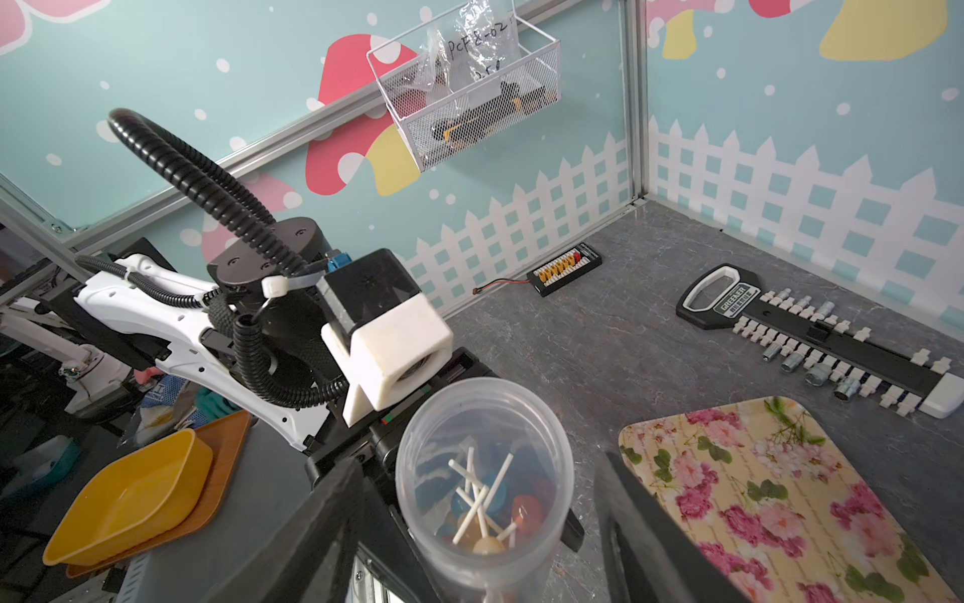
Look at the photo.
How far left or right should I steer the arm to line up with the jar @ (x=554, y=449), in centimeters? 2.5cm to the right, more or less.
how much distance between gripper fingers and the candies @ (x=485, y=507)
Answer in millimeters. 15mm in a straight line.
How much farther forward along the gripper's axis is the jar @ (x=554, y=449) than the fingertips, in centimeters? 1.5cm ahead.
